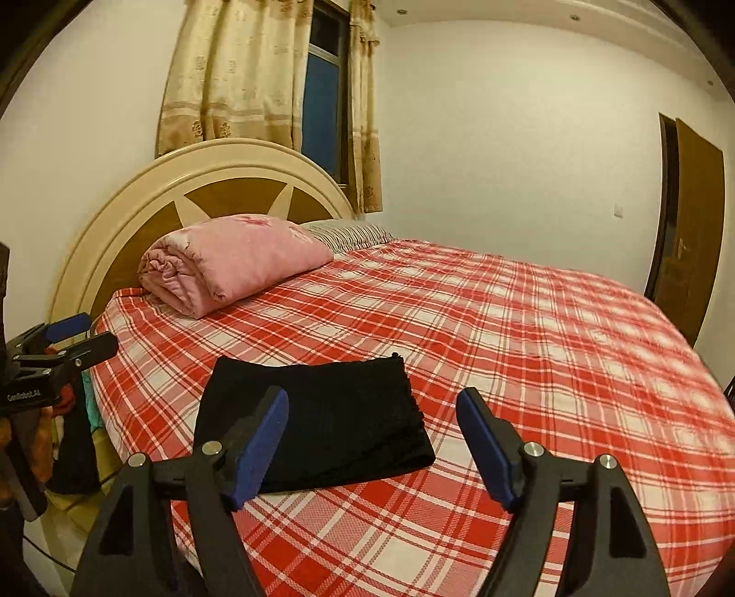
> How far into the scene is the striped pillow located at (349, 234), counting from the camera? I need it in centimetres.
The depth is 128 centimetres.
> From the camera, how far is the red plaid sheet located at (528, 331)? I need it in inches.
25 inches, roughly.
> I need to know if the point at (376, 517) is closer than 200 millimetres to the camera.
no
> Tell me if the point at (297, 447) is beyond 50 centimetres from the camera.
no
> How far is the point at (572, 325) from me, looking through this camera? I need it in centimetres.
That's 65 centimetres.
